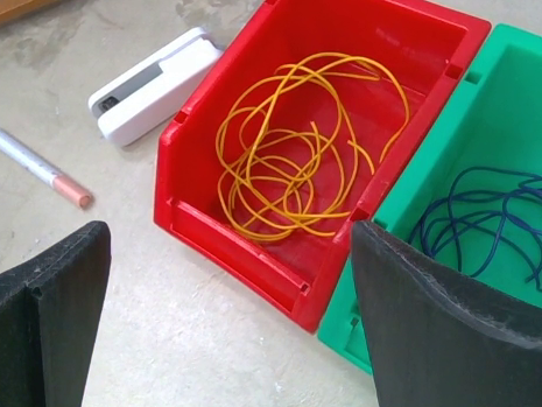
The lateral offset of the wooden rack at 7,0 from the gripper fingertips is 199mm to the left.
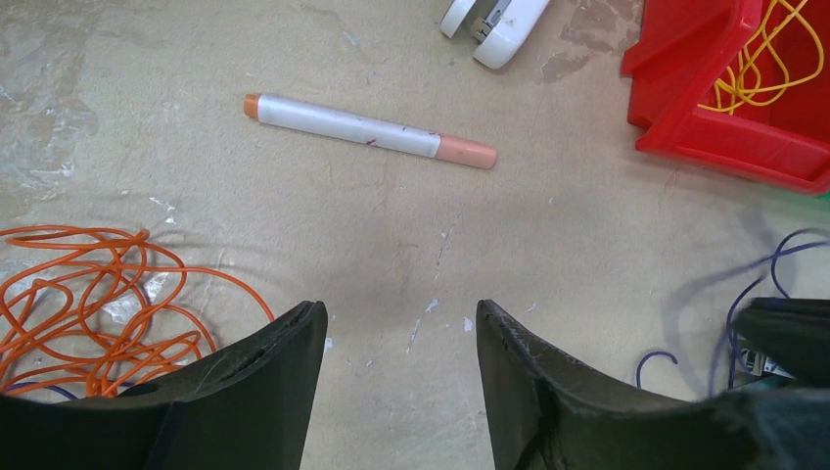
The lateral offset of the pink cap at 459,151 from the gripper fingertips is 27mm to the right.
